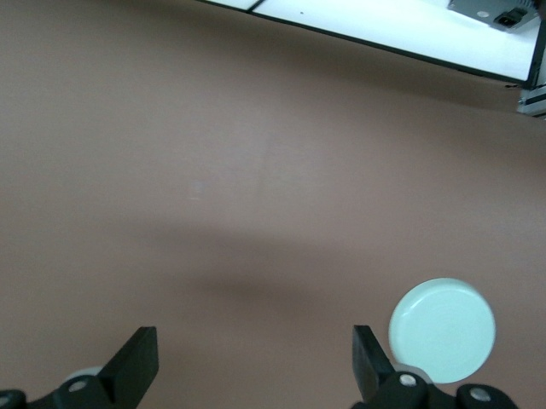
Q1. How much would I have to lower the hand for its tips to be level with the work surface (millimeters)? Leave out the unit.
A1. 364

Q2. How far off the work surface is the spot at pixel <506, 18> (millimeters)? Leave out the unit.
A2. 24

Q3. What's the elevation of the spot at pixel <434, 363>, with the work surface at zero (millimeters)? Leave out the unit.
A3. 16

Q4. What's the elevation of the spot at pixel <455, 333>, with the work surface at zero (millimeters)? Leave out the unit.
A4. 18

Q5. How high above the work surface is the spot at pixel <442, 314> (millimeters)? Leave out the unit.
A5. 18

